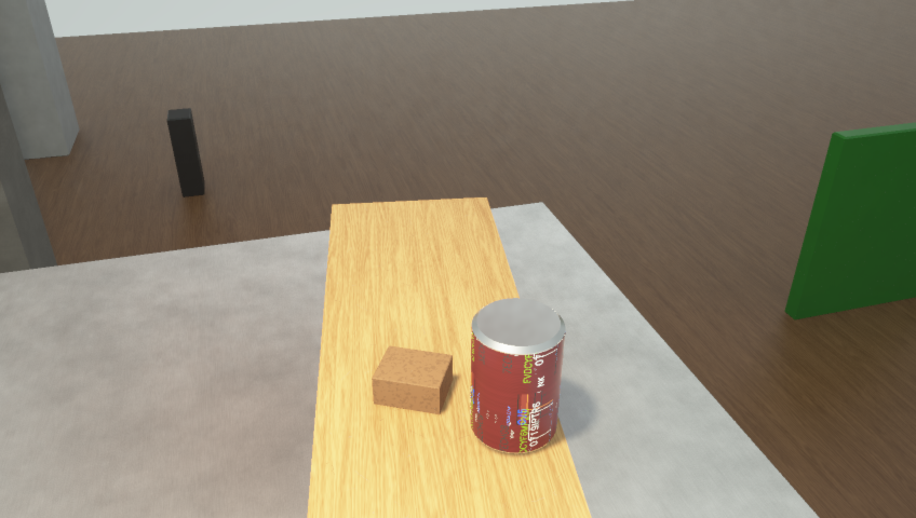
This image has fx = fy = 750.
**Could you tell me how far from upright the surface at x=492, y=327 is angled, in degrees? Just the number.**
90

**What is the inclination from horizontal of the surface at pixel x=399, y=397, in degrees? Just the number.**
90

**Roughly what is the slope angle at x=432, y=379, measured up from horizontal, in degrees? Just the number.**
0

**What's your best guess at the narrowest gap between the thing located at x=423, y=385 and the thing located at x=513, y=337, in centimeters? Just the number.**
2.8

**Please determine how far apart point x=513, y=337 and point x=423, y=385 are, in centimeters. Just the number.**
11.4

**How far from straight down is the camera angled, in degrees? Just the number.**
60

